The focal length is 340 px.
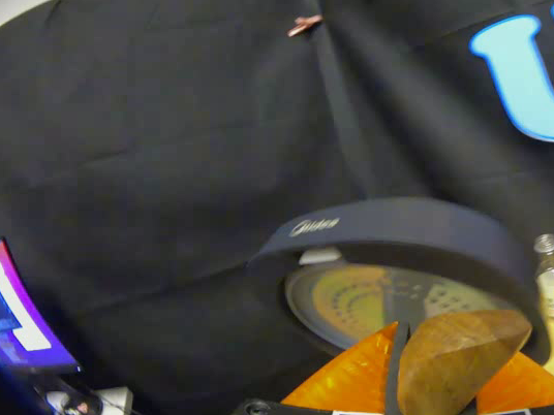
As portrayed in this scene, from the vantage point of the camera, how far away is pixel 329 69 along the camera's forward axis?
84.4cm

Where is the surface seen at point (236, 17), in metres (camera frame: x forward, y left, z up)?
(0.986, 0.217, 0.708)

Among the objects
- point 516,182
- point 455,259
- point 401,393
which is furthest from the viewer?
point 516,182

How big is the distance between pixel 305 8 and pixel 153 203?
826 mm

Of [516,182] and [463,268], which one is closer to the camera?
[463,268]

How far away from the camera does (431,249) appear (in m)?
0.142

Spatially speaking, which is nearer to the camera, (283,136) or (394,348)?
(394,348)

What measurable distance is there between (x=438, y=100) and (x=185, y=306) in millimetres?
1002

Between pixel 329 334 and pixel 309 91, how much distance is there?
2.670 ft

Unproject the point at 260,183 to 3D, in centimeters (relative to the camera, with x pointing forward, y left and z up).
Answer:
(110.2, 5.4, 8.7)

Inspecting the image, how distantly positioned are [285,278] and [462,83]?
0.626m

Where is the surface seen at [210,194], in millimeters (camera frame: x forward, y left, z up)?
(1134, 234, 44)

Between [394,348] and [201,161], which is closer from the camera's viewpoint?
[394,348]

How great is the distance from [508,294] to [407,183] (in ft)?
2.307

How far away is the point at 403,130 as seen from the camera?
74.0 cm

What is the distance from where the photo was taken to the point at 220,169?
108.4 centimetres

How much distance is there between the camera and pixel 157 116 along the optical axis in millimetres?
1012

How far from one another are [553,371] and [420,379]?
542 millimetres

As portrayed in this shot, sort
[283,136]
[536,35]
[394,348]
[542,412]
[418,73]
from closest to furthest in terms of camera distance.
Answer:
[542,412]
[394,348]
[536,35]
[418,73]
[283,136]

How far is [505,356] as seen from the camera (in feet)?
0.218

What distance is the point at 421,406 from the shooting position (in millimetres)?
70

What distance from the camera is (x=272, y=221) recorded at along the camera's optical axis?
3.880ft

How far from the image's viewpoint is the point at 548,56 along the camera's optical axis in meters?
0.399
